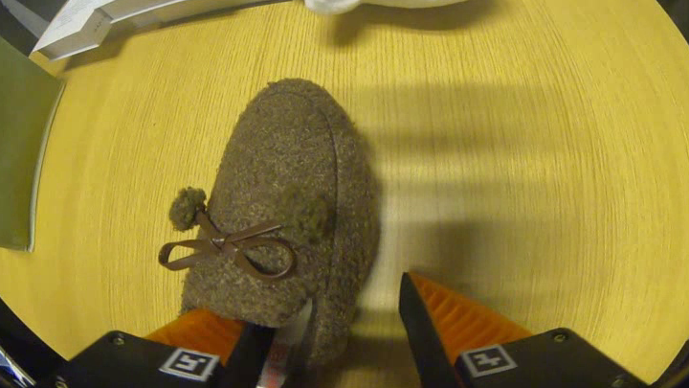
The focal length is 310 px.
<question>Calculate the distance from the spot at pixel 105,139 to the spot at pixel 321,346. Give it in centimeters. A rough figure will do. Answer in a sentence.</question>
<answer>The Euclidean distance from the spot at pixel 105,139 to the spot at pixel 321,346 measures 29 centimeters.</answer>
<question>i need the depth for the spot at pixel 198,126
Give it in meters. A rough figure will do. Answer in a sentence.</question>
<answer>In camera coordinates, the spot at pixel 198,126 has a depth of 0.23 meters.</answer>
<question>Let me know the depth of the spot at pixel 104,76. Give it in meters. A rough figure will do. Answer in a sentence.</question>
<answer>The spot at pixel 104,76 has a depth from the camera of 0.27 meters.</answer>
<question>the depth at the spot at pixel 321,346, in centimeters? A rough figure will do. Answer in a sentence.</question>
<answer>The distance between the lens and the spot at pixel 321,346 is 12 centimeters.</answer>
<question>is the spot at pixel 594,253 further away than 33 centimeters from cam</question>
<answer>no</answer>
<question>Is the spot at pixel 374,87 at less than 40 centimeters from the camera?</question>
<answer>yes</answer>
